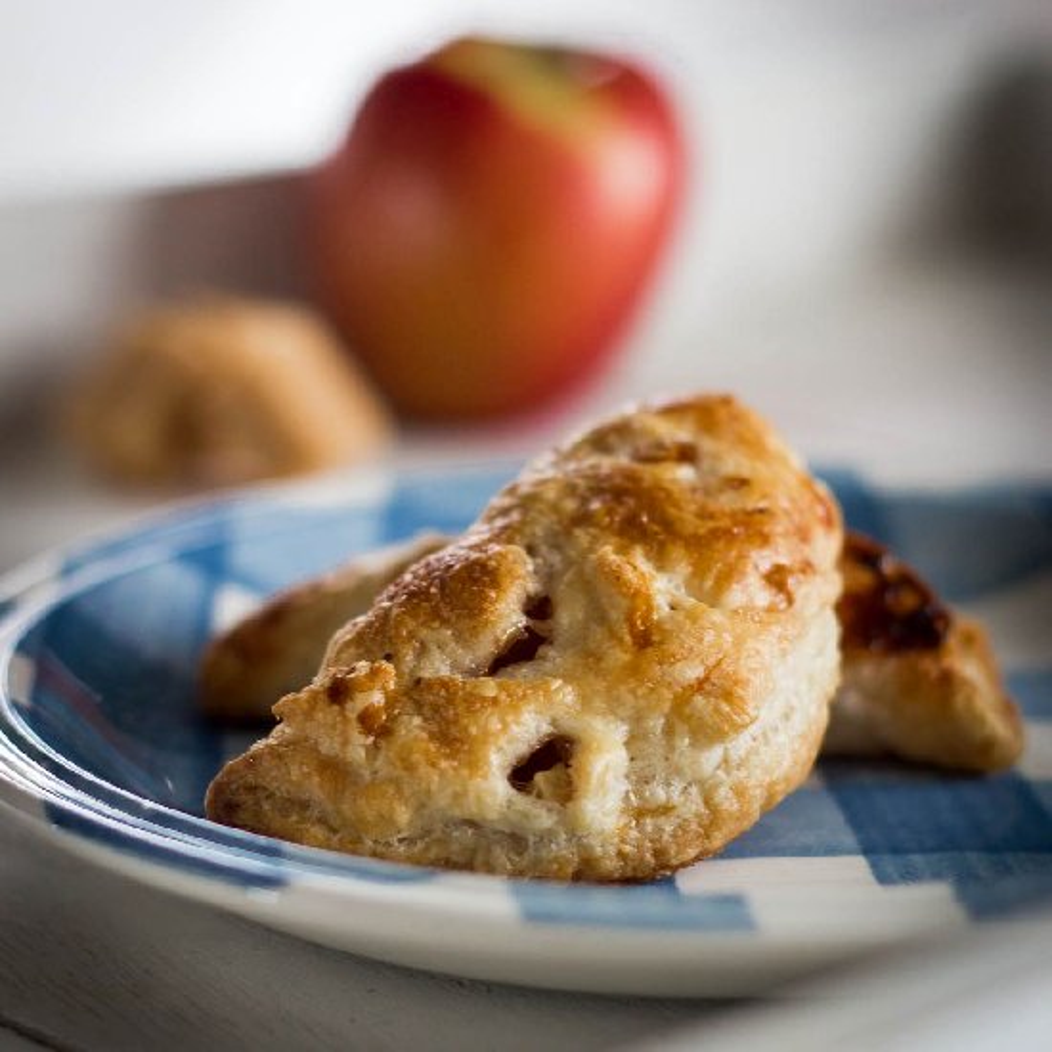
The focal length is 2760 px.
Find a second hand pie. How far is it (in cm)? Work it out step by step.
Pixel: (574, 668)
Endpoints: (247, 829), (838, 519)
Size in pixels = √((838 − 247)² + (829 − 519)²) = 667 px
Real size ≈ 8.1 cm
Depth = focal length × real size ÷ size in pixels = 2760 × 8.1 ÷ 667 = 33.5 cm
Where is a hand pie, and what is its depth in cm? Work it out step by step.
Pixel: (875, 706)
Endpoints: (220, 637), (1001, 683)
Size in pixels = √((1001 − 220)² + (683 − 637)²) = 782 px
Real size ≈ 10.7 cm
Depth = focal length × real size ÷ size in pixels = 2760 × 10.7 ÷ 782 = 37.8 cm
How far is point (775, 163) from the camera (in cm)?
72.9
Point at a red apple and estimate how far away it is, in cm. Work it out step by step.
Pixel: (496, 222)
Endpoints: (373, 372), (622, 62)
Size in pixels = √((622 − 373)² + (372 − 62)²) = 398 px
Real size ≈ 8.6 cm
Depth = focal length × real size ÷ size in pixels = 2760 × 8.6 ÷ 398 = 59.6 cm
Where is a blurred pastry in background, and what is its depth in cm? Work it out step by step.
Pixel: (226, 396)
Endpoints: (73, 404), (372, 393)
Size in pixels = √((372 − 73)² + (404 − 393)²) = 299 px
Real size ≈ 5.9 cm
Depth = focal length × real size ÷ size in pixels = 2760 × 5.9 ÷ 299 = 54.5 cm
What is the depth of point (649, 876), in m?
0.33
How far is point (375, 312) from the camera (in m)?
0.61
